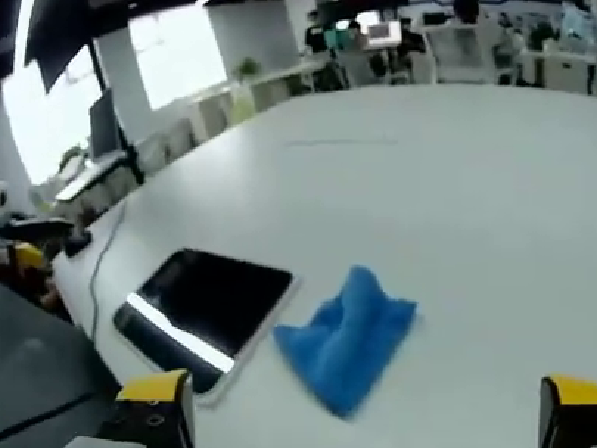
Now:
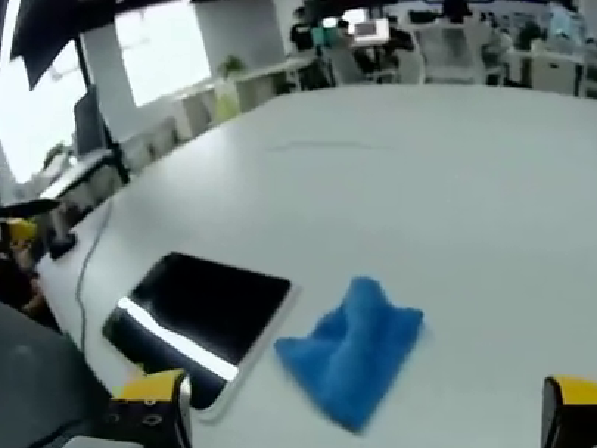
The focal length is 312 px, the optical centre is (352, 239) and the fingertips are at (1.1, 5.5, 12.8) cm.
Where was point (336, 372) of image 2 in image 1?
[331, 358]
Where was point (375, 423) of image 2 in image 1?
[366, 410]
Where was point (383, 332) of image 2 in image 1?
[377, 321]
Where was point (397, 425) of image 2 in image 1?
[389, 413]
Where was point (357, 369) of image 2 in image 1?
[351, 356]
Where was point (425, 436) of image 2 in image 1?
[415, 425]
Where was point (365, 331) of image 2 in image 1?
[360, 320]
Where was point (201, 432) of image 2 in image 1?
[201, 419]
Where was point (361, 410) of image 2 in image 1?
[353, 396]
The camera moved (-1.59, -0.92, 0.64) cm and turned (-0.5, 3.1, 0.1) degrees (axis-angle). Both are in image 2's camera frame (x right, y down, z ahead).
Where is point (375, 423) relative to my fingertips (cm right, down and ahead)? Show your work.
In image 1: (366, 410)
Lens distortion: large, but it mostly cancels out here
With the camera's turn undone = (366, 410) rotated by (0.5, -3.1, -0.1) degrees = (349, 406)
Parallax in x = 349 − 375 = -26 px
Pixels from centre = 349 − 352 = -3 px
Depth = (focal length × move right − pixels from centre × move ahead) / parallax = (312 × (-1.59) − (-3) × 0.64) / (-26) = (-496.08 − (-1.92)) / (-26) = -494.16 / (-26) = 19.0 cm
Right of the camera ≈ 1.6 cm
Down from the camera ≈ 12.8 cm
Offset = (right, down, depth) − fingertips = (1.6, 12.8, 19.0) − (1.1, 5.5, 12.8) = (0.5, 7.3, 6.2) cm
If I closed now, would that point be between the fingertips? no
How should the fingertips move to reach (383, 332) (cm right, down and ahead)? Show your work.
In image 1: (377, 321)
Lens distortion: small
With the camera's turn undone = (377, 321) rotated by (0.5, -3.1, -0.1) degrees = (360, 318)
Parallax in x = 360 − 383 = -23 px
Pixels from centre = 360 − 352 = 8 px
Depth = (focal length × move right − pixels from centre × move ahead) / parallax = (312 × (-1.59) − 8 × 0.64) / (-23) = (-496.08 − 5.12) / (-23) = -501.2 / (-23) = 21.8 cm
Right of the camera ≈ 2.3 cm
Down from the camera ≈ 6.7 cm
Offset = (right, down, depth) − fingertips = (2.3, 6.7, 21.8) − (1.1, 5.5, 12.8) = (1.2, 1.2, 9.0) cm
If I closed now, would that point be between the fingertips? no
